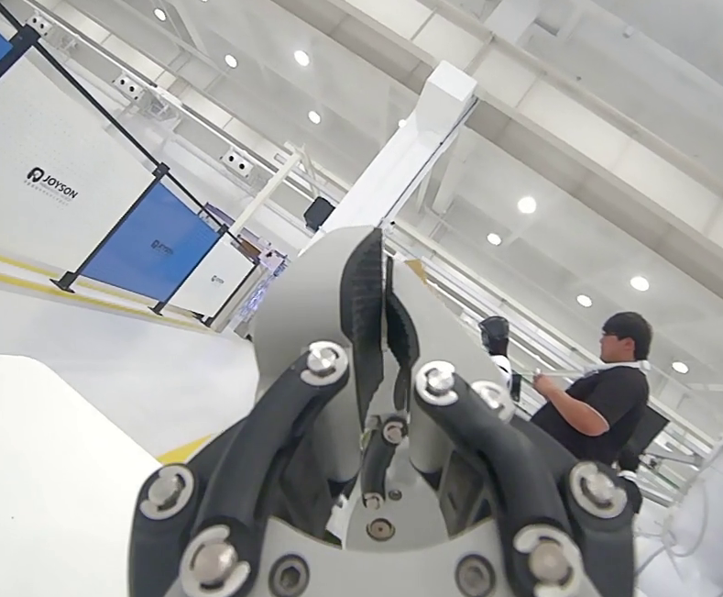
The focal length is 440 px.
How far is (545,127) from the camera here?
485.5 cm

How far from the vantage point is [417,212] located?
687.2 centimetres

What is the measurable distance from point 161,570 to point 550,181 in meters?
5.872

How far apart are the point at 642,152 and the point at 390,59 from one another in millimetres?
3292

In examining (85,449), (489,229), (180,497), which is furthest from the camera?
(489,229)

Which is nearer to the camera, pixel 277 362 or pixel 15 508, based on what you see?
pixel 277 362

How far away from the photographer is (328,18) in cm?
547.3

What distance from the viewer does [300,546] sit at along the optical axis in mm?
76

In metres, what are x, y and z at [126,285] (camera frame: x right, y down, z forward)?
(-2.050, -0.115, 3.959)

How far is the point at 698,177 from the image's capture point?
4618mm

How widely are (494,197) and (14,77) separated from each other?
17.867ft

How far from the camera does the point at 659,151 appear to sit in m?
4.649

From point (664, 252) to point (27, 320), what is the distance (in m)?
6.083

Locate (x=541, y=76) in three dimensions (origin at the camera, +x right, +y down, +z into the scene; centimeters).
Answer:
(215.6, -266.9, 490.8)

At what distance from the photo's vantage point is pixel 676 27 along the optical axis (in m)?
3.671

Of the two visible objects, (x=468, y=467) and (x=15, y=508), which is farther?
(x=15, y=508)

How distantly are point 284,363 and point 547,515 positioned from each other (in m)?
0.076

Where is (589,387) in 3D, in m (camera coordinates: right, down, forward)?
(0.862, 0.339, 1.605)

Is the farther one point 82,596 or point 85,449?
point 85,449

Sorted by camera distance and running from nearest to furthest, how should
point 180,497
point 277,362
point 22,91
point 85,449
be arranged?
point 180,497 < point 277,362 < point 85,449 < point 22,91

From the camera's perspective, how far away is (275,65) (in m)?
6.520

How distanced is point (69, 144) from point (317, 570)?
326.2cm

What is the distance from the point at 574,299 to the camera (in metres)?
6.563
